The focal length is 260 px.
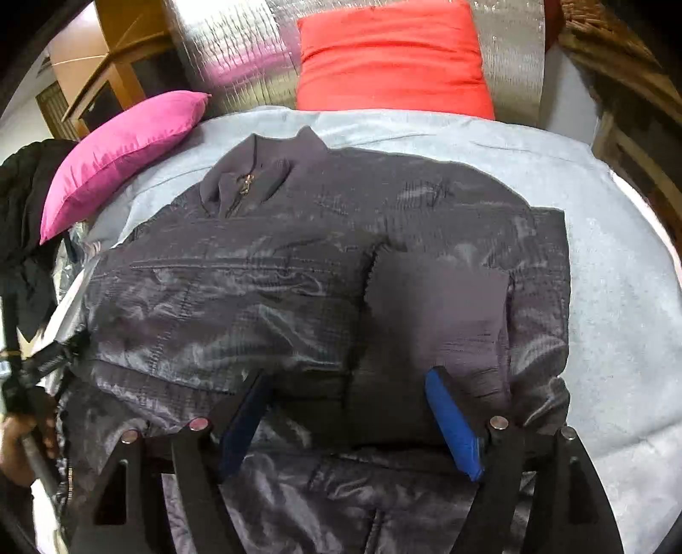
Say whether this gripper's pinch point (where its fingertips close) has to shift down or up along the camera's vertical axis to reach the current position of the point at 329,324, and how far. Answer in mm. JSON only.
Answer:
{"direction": "up", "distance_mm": 25}

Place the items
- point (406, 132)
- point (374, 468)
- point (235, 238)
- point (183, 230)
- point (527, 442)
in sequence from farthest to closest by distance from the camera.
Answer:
point (406, 132)
point (183, 230)
point (235, 238)
point (374, 468)
point (527, 442)

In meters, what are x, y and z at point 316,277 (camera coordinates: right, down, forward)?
(-0.015, -0.012, 0.137)

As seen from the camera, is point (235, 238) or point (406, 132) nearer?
point (235, 238)

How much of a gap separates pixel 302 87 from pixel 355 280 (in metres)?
0.530

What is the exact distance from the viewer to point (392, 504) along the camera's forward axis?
0.278ft

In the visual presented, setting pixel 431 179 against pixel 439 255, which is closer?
pixel 439 255

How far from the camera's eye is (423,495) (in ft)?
0.272

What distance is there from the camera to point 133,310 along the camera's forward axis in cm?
15.9

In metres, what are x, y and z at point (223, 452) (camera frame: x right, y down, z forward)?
(-0.036, 0.045, 0.062)

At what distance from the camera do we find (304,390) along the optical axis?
109 mm

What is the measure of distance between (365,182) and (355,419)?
7.16 inches

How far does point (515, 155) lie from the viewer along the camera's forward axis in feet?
0.813

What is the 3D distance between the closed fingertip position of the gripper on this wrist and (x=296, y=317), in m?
0.037

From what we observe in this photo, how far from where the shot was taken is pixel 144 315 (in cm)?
15.4

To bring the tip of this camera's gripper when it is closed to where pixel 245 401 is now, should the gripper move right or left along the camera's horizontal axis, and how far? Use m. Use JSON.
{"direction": "left", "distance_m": 0.037}

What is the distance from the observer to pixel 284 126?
13.42 inches

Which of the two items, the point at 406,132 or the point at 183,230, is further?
the point at 406,132

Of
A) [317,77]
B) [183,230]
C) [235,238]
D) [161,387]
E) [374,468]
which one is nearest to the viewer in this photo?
[374,468]

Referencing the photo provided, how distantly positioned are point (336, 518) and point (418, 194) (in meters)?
0.215

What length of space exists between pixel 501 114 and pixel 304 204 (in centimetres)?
66.9

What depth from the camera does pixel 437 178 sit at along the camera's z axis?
187mm

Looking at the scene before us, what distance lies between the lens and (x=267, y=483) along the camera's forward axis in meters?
0.105

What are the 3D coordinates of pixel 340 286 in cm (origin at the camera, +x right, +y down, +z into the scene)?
(-0.2, -0.7, 13.1)

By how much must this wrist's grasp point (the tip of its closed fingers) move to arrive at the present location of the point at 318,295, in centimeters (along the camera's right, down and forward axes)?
(-1.4, -3.9, 0.1)

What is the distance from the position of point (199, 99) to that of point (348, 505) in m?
0.700

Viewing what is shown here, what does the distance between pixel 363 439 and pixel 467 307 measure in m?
0.074
